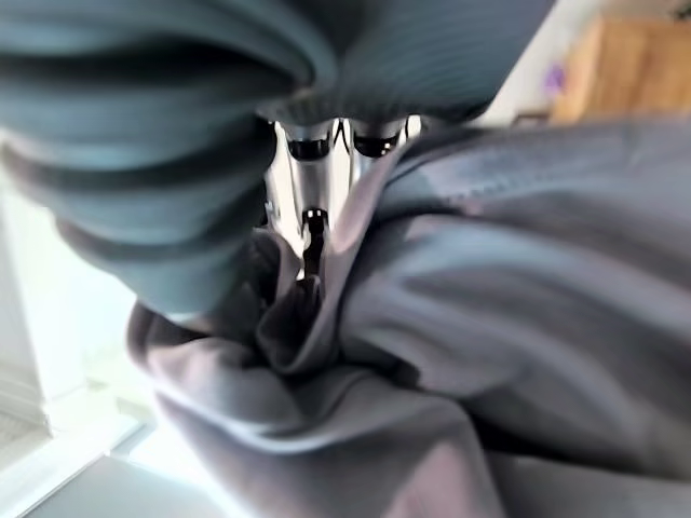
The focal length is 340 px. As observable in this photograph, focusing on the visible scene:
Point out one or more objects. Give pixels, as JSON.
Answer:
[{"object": "grey fabric", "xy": [454, 325]}]

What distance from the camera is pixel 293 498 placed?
0.233 ft

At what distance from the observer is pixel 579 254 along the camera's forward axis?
0.219 ft

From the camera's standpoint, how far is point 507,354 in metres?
0.074

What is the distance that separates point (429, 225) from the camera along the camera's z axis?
73 mm

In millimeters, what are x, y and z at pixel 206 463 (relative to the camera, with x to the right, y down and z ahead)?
(-27, 42, 76)

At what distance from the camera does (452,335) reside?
0.075 metres

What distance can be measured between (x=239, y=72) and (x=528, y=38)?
2.04 inches

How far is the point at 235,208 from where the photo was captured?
68mm

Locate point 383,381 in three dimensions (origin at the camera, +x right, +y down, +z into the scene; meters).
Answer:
(0.012, 0.024, 0.077)

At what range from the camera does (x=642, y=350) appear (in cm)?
6.8

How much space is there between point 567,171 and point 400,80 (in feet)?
0.122

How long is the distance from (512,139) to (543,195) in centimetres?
1.3

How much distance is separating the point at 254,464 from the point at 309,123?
0.077 meters

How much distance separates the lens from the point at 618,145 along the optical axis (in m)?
0.064
